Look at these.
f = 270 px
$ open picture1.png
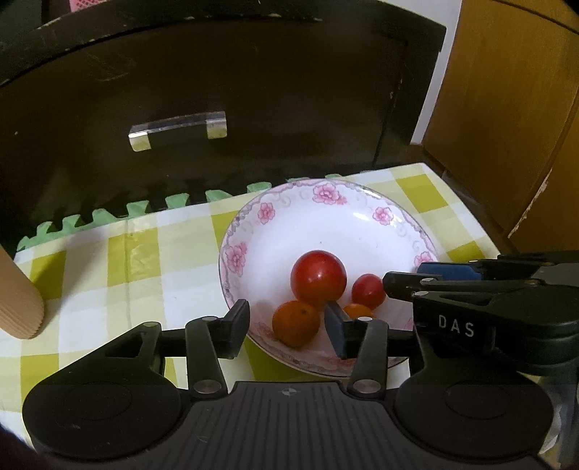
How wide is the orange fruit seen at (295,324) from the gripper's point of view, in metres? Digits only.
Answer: 0.033
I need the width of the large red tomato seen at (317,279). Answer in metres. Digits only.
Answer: 0.041
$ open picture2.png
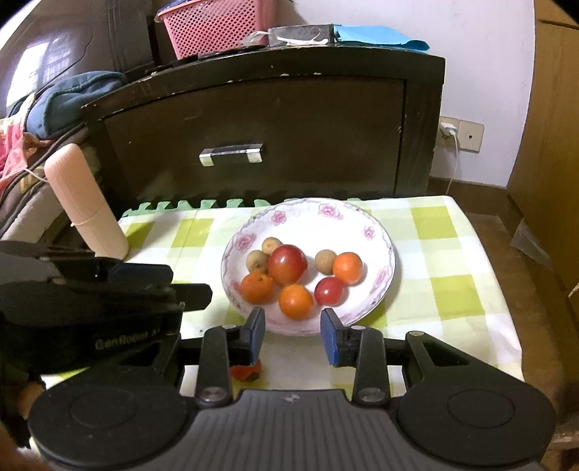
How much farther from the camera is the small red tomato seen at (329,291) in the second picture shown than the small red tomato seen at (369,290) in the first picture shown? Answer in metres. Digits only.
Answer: 0.056
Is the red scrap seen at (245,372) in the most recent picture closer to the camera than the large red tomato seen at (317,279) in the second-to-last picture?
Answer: no
